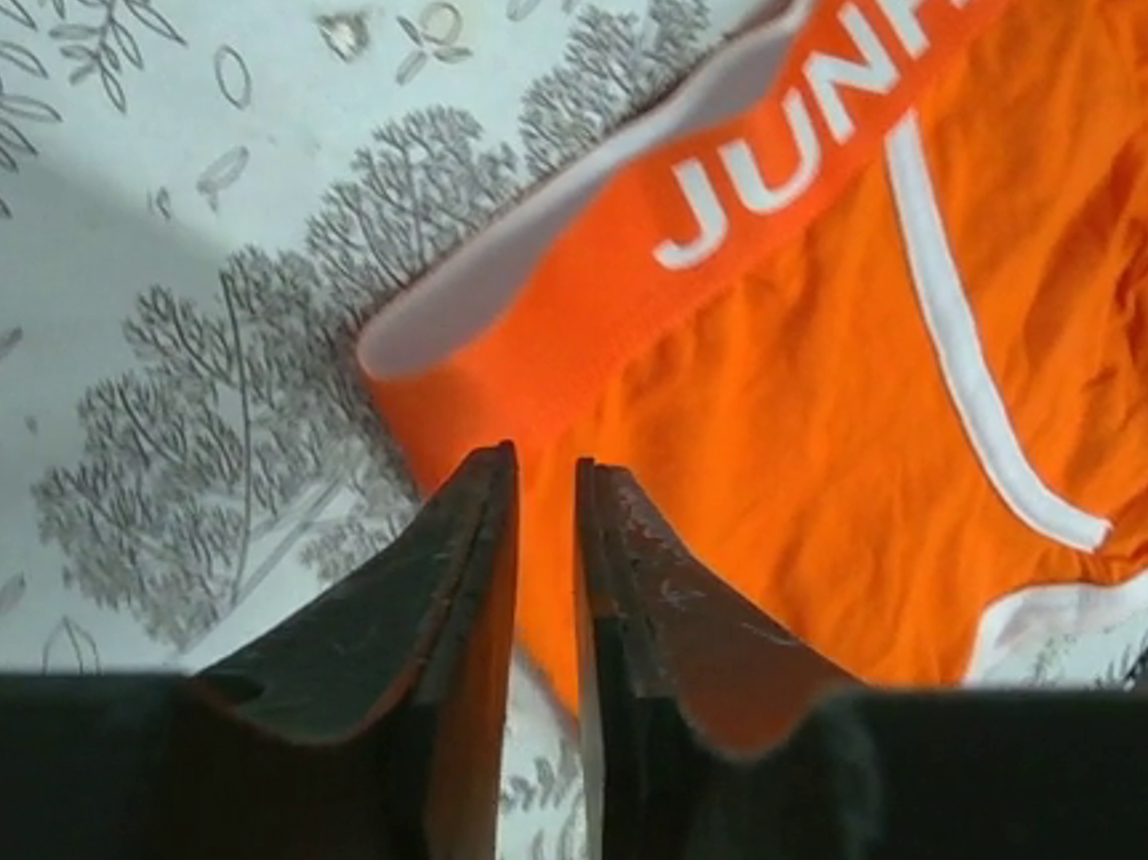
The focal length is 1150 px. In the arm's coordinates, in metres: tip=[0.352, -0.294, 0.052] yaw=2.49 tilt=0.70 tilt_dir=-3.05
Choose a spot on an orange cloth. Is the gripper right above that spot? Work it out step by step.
Orange cloth: pixel (952, 288)
Going straight down, the gripper lands at: (443, 402)
Error right in the picture ≈ 0.111 m
Error up in the picture ≈ -0.004 m
Picture right, in the arm's axes = (cos(yaw), sin(yaw)) = (cos(2.49), sin(2.49)) = (-0.795, 0.606)
Picture up, in the arm's axes = (-sin(yaw), cos(yaw)) = (-0.606, -0.795)
Move = error right × picture right + error up × picture up = 0.111 × (-0.795, 0.606) + (-0.004) × (-0.606, -0.795) = (-0.086, 0.070) m
Target = tip + move = (0.352, -0.294) + (-0.086, 0.070) = (0.266, -0.224) m
Length of the move = √((-0.086)² + 0.070²) = 0.111 m
Lined up (within 0.02 m)? 0.111 ≥ 0.02, so no
